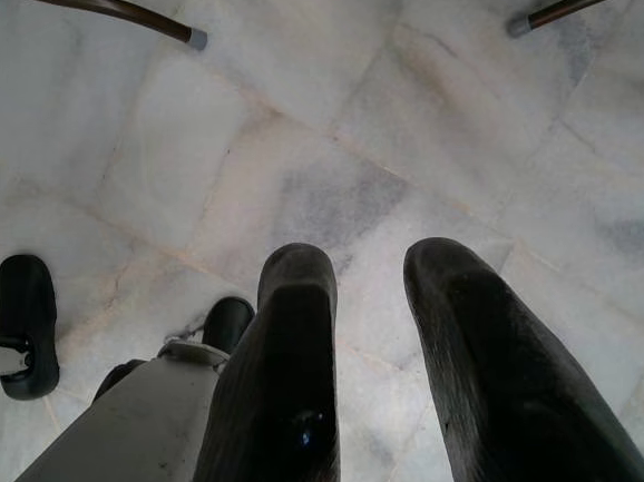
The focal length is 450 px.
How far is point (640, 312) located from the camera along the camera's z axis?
27.34 inches

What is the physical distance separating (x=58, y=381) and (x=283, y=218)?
39.8 cm

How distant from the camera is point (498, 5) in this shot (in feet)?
2.145

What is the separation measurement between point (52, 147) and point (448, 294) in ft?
2.254

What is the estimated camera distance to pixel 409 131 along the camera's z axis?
651 mm

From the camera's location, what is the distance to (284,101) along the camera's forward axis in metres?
0.636

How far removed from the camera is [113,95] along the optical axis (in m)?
0.616

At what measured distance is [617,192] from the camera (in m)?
0.682

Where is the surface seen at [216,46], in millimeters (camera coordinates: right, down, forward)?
(-150, -277, 624)

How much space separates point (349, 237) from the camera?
0.650 meters

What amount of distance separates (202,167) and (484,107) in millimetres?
419

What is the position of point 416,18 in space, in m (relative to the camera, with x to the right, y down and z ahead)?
(0.137, -0.324, 0.646)

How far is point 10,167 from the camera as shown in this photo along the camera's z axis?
61.2cm

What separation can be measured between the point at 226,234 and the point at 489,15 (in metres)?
0.501

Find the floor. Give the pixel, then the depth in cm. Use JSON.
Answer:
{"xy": [321, 104], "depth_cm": 64.0}
